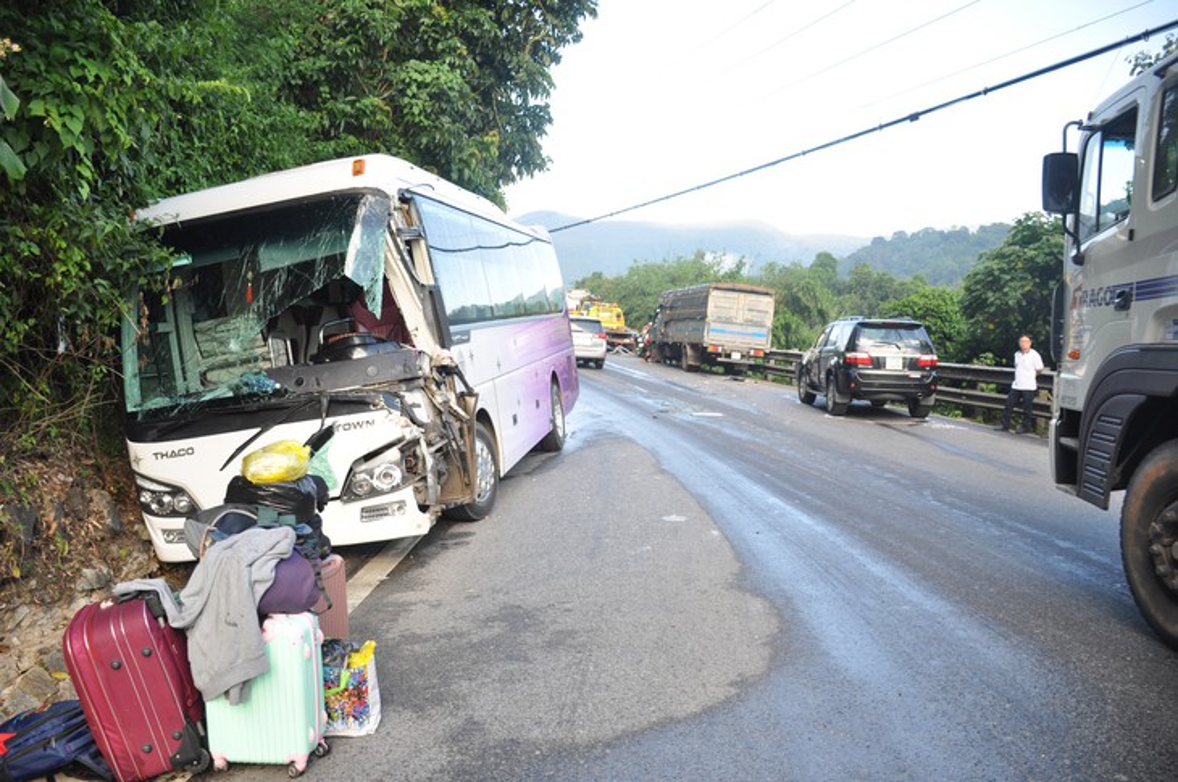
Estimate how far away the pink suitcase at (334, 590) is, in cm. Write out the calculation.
Edges: (333, 554), (333, 639)
Real size ~ 40.5 cm
Apparent size = 639 - 554 = 85 px
Focal length ~ 840 px
Depth = focal length * real size / apparent size = 840 * 40.5 / 85 = 400.2 cm
